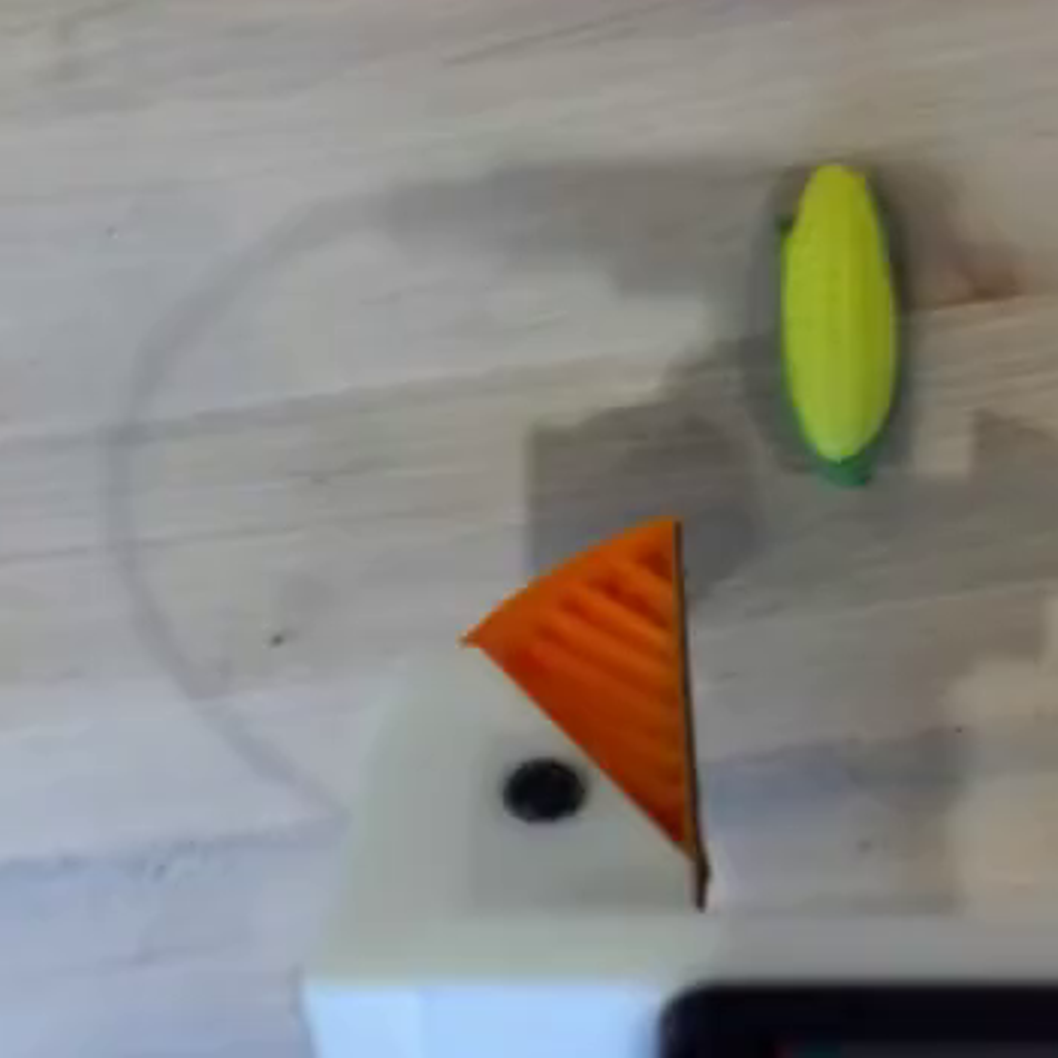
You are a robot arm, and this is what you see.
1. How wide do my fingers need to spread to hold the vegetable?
about 3.5 cm
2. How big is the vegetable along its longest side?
about 9.1 cm
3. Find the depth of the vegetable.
about 31.4 cm
